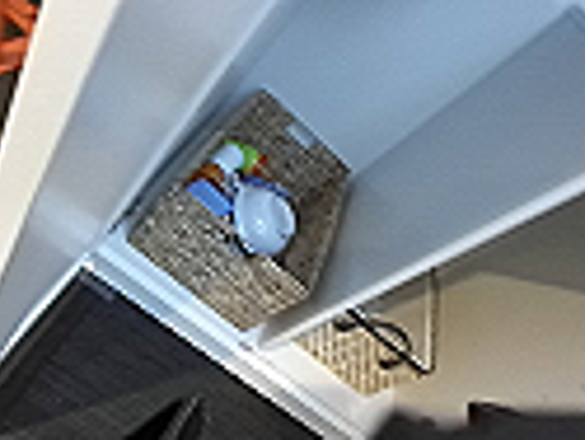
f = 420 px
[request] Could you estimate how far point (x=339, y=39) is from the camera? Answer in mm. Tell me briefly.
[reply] The camera sees point (x=339, y=39) at a depth of 873 millimetres.
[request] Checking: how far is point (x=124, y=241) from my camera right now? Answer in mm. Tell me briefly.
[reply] The distance between the lens and point (x=124, y=241) is 780 millimetres.
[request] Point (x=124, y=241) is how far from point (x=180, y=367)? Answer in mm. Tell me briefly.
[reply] The estimated distance from point (x=124, y=241) to point (x=180, y=367) is 278 millimetres.
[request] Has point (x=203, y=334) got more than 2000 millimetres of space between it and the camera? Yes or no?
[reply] no
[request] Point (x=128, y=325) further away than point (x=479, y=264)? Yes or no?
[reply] no
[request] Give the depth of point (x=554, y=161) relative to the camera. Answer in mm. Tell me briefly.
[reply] Point (x=554, y=161) lies at roughly 569 millimetres from the camera.
